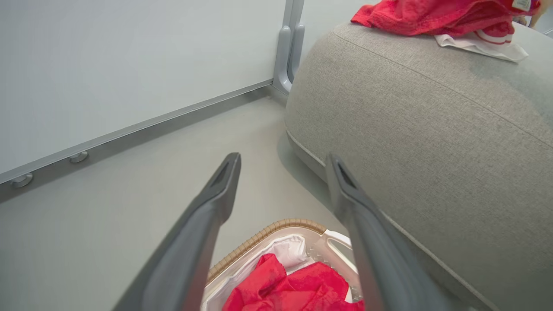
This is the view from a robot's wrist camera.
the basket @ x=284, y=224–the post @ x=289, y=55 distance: 0.566m
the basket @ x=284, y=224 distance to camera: 0.288m
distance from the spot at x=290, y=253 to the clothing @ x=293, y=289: 0.046m
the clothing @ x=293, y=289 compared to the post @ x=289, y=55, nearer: the clothing
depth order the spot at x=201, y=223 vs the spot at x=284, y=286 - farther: the spot at x=284, y=286
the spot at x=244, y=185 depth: 0.495m
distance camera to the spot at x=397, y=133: 0.291m
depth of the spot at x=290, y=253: 0.296m
